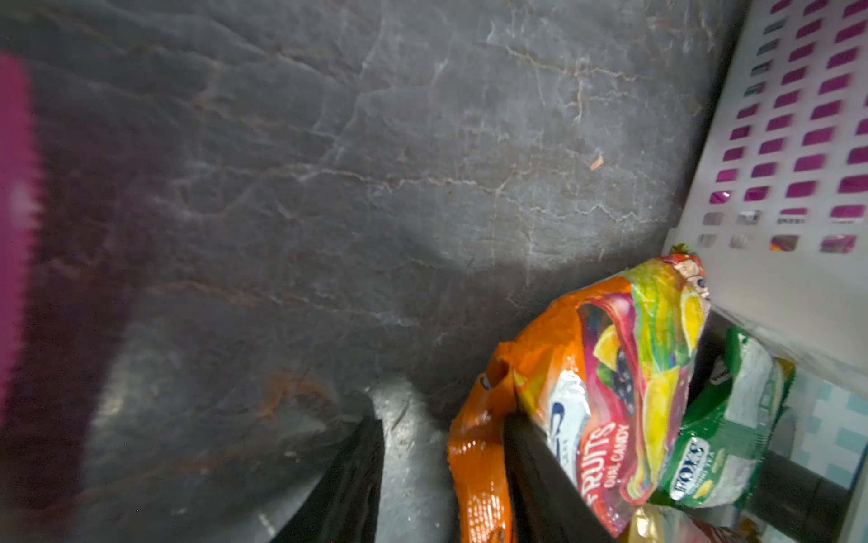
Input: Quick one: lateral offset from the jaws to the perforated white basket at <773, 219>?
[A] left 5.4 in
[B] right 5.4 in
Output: B
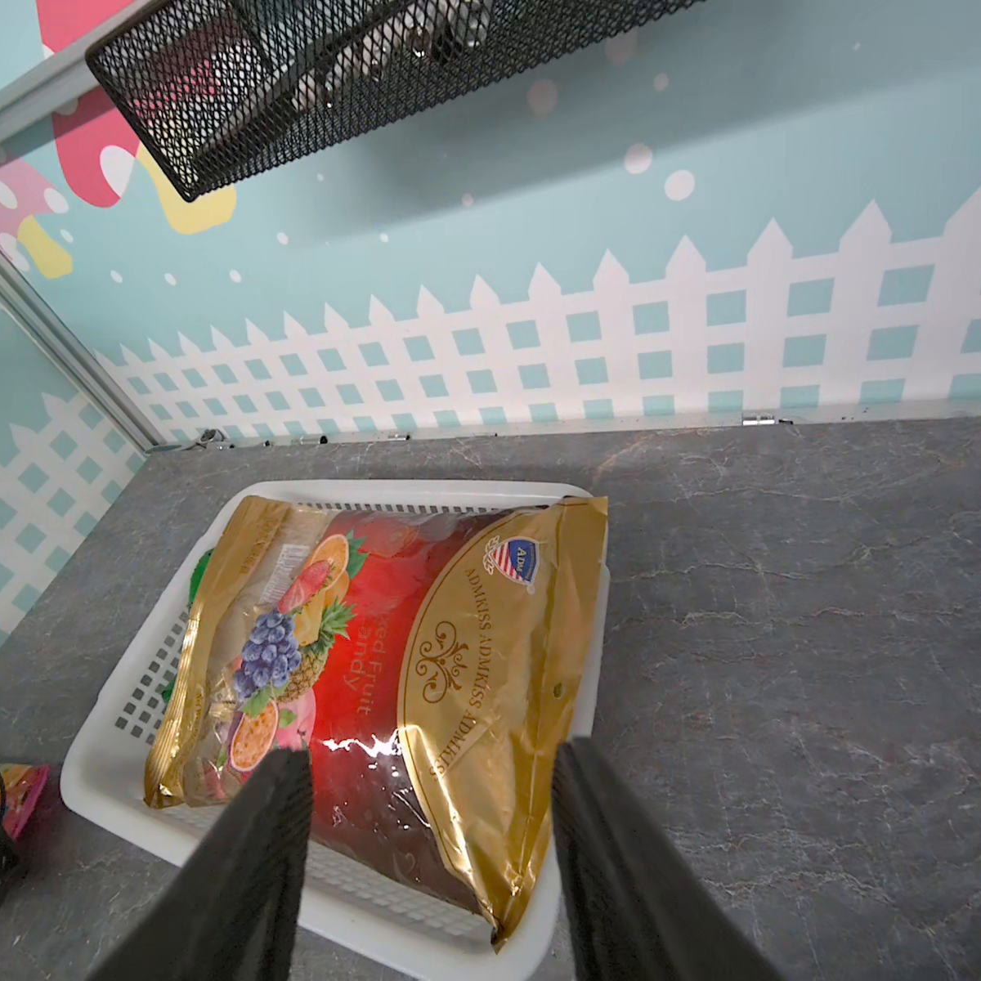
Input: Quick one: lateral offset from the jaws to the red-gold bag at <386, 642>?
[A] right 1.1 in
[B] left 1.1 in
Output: B
